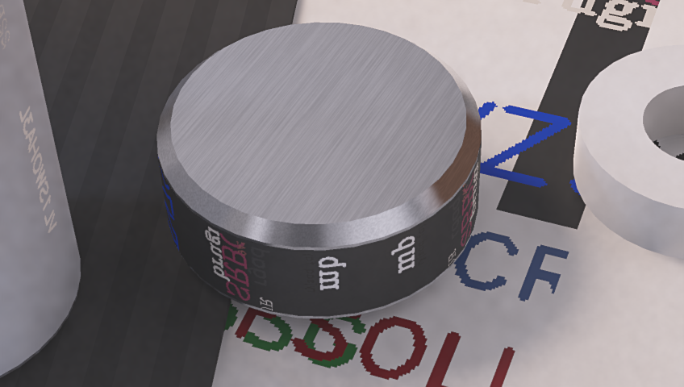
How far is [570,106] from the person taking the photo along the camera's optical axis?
0.46 m

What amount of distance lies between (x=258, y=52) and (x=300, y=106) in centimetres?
2.5

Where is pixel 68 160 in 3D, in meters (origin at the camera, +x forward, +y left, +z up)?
(0.443, 0.078, 0.009)

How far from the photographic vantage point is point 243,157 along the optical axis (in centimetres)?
39.1

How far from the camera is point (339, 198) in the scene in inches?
14.97

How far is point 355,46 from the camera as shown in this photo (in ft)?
1.38

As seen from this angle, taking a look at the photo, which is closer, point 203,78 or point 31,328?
point 31,328

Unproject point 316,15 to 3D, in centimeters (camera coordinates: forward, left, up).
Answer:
(48.9, 0.8, 5.6)

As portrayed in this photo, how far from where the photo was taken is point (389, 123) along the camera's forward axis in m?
0.40

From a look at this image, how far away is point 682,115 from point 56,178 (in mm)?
180

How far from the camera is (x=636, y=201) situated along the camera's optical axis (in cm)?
40.7

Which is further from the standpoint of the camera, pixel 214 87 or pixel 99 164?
pixel 99 164

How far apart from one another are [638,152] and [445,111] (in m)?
0.06

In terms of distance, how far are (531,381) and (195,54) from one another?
156 mm

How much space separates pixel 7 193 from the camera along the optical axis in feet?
1.15

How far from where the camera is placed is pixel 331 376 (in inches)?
15.32
